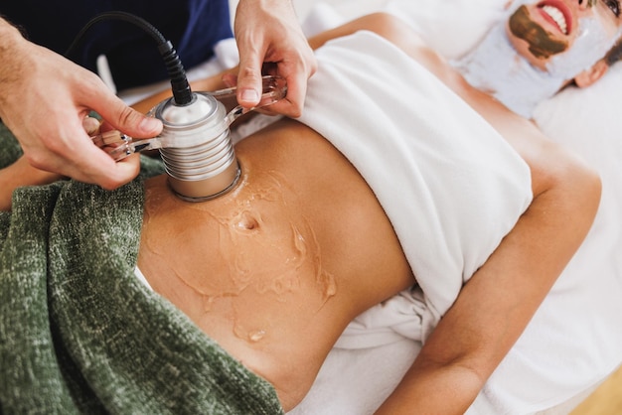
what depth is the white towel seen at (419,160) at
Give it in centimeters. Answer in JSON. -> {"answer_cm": 96.2}
